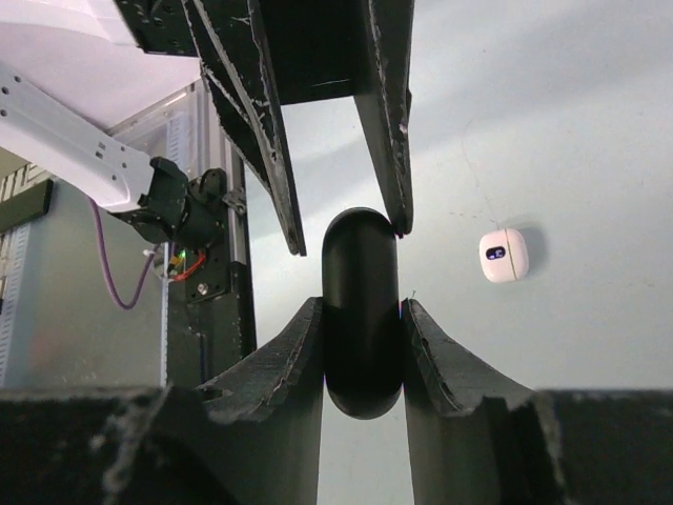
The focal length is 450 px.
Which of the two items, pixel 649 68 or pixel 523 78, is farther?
pixel 523 78

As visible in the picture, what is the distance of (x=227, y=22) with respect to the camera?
13.3 centimetres

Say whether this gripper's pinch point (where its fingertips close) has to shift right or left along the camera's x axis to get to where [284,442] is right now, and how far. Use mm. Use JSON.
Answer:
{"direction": "left", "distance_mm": 17}

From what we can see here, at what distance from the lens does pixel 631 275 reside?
392 millimetres

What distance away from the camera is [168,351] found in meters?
0.612

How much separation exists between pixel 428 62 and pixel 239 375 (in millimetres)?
583

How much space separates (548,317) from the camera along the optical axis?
0.413 meters

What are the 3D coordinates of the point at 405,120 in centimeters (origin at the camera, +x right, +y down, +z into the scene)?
(2.2, -4.1, 14.0)

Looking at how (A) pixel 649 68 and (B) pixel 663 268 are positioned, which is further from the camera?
(A) pixel 649 68

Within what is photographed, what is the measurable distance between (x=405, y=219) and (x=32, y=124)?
410 mm

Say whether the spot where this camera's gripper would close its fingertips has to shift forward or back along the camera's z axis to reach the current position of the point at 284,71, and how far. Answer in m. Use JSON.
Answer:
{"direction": "forward", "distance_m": 0.037}

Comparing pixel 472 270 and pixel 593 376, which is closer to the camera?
pixel 593 376

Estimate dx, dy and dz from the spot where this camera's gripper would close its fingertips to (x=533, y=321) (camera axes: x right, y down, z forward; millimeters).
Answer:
(178, 48, 269)

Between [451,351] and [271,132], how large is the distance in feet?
0.272

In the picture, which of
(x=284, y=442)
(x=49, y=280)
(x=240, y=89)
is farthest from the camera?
(x=49, y=280)

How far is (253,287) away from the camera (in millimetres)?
590

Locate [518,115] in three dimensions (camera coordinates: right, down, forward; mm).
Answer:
(207, -156, 499)

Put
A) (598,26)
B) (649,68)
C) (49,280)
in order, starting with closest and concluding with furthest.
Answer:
(649,68) → (598,26) → (49,280)

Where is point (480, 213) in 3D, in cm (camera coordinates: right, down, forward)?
(15.6, -4.3, 48.0)

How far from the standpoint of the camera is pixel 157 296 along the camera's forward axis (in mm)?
663

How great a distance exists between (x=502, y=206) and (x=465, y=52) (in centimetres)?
22.4

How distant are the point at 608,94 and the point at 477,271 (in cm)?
23.6

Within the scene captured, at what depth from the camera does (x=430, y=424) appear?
0.243ft

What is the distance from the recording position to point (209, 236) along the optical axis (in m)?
0.624

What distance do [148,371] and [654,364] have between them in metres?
0.584

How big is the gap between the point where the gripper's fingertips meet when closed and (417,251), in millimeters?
359

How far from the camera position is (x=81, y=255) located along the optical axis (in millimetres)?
784
